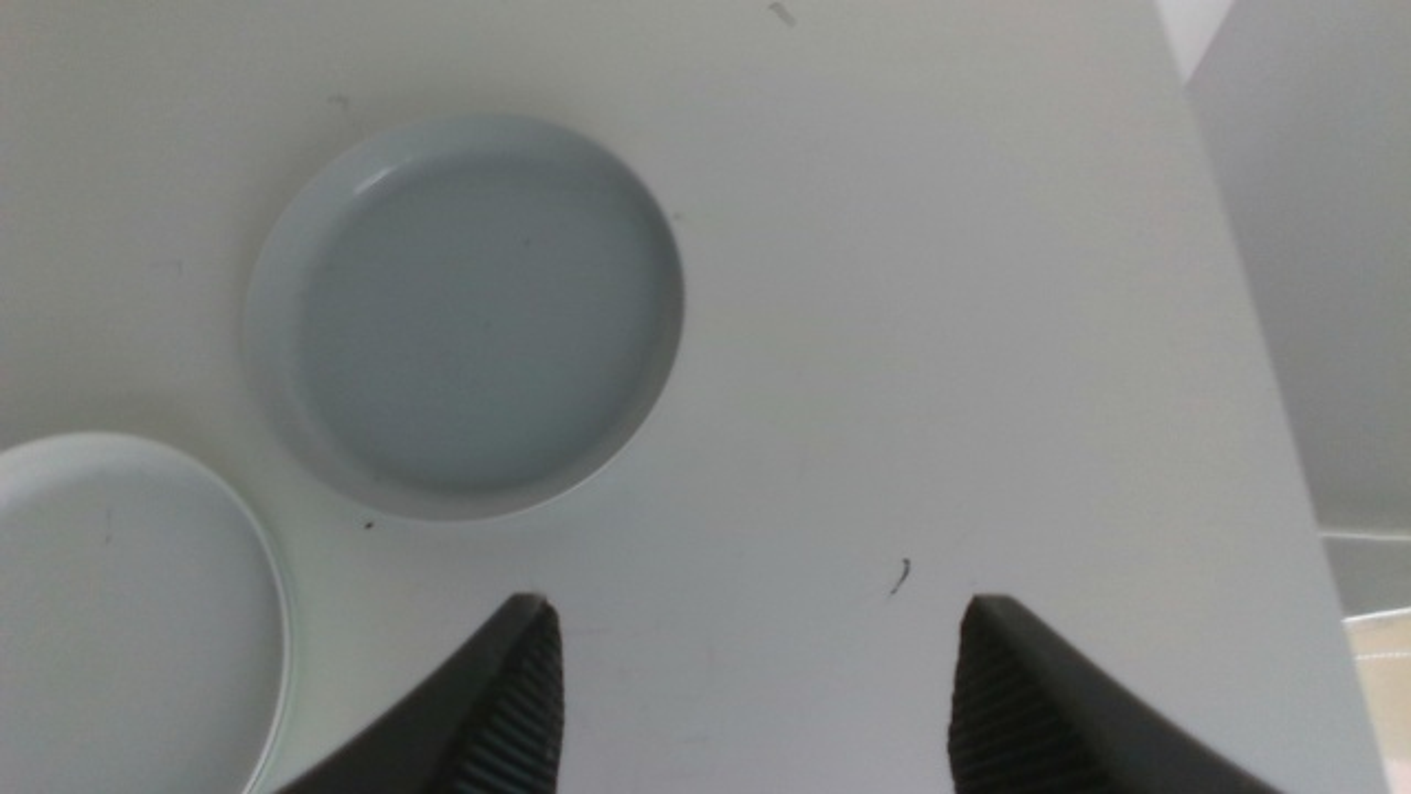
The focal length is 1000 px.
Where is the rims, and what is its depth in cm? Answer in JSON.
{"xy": [464, 316], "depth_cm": 43.1}
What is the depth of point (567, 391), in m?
0.417
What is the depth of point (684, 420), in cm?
41.0
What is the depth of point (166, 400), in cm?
43.5
